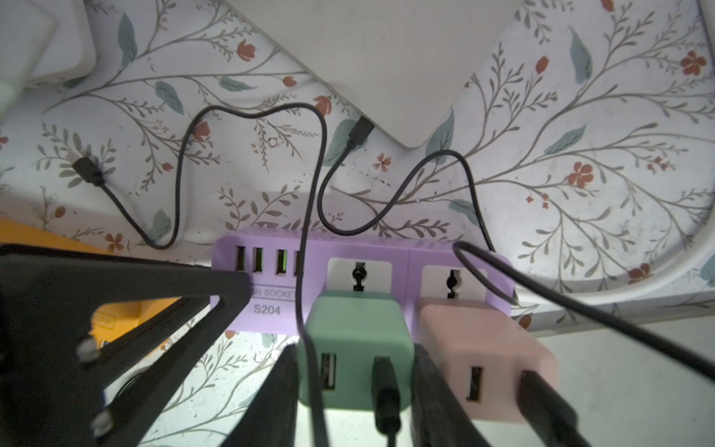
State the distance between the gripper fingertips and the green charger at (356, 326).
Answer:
15 millimeters
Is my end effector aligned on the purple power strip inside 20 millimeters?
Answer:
no
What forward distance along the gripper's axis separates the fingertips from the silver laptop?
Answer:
110 millimeters
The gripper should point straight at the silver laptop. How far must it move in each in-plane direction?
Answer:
right by 23 millimeters and up by 103 millimeters
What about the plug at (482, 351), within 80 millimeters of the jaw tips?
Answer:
yes
